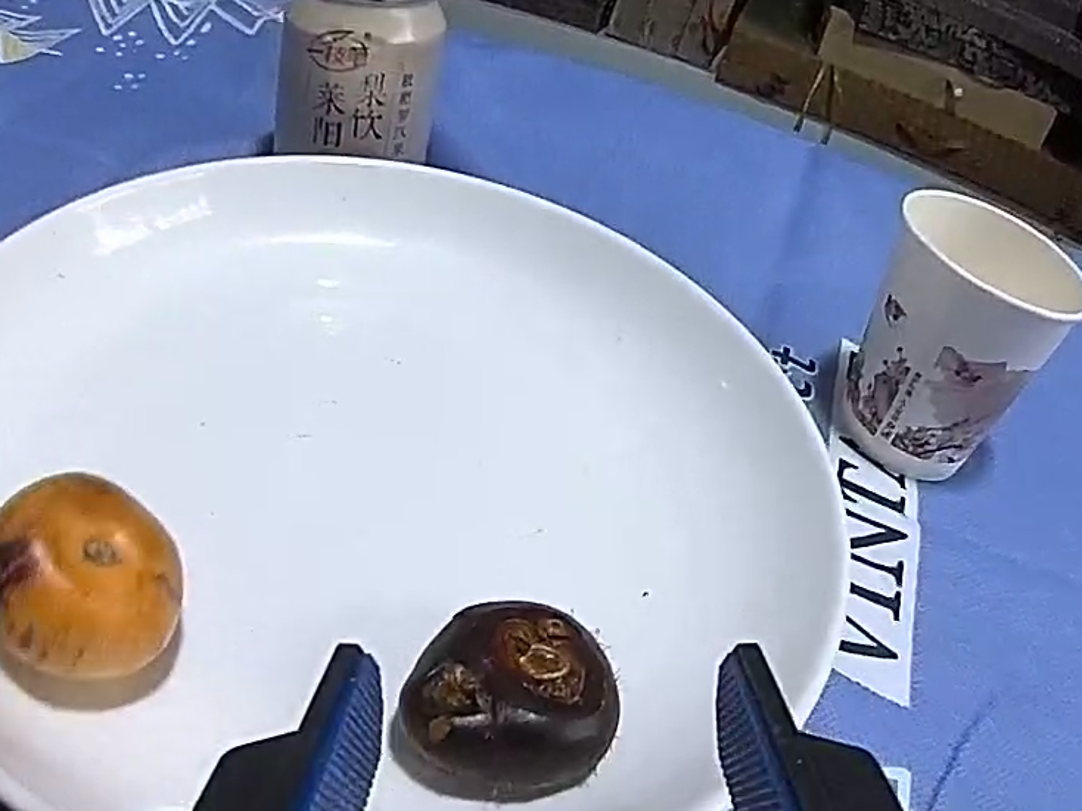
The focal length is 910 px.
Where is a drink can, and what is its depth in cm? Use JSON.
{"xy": [363, 27], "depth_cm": 30.3}
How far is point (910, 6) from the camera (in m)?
1.051
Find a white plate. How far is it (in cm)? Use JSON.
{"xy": [386, 400], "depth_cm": 26.6}
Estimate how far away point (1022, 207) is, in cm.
115.4
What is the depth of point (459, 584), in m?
0.224
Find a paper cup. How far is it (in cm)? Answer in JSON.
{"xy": [985, 294], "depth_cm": 24.6}
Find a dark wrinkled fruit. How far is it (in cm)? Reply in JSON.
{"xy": [510, 707], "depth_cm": 17.4}
